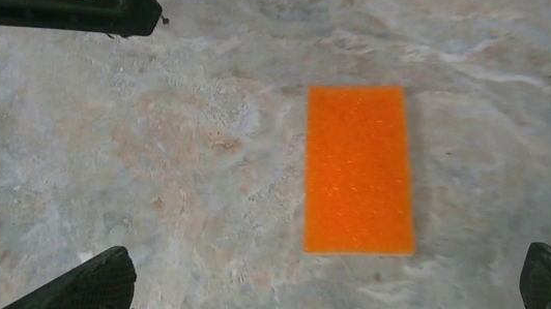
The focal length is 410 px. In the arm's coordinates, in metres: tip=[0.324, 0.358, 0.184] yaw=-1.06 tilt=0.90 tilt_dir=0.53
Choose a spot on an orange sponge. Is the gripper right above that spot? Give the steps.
Orange sponge: pixel (358, 170)
Going straight down, the gripper lands at: (332, 294)
Offset right in the picture ≈ 0.017 m
Offset up in the picture ≈ 0.074 m
Picture right, in the arm's axes = (cos(yaw), sin(yaw)) = (cos(-1.06), sin(-1.06)) = (0.489, -0.872)
Picture up, in the arm's axes = (-sin(yaw), cos(yaw)) = (0.872, 0.489)
Move = offset right × picture right + offset up × picture up = 0.017 × (0.489, -0.872) + 0.074 × (0.872, 0.489) = (0.073, 0.021) m
New position = tip + move = (0.324, 0.358) + (0.073, 0.021) = (0.397, 0.379) m
Length of the move = √(0.073² + 0.021²) = 0.076 m
Lined up (within 0.02 m)? 0.076 ≥ 0.02, so no
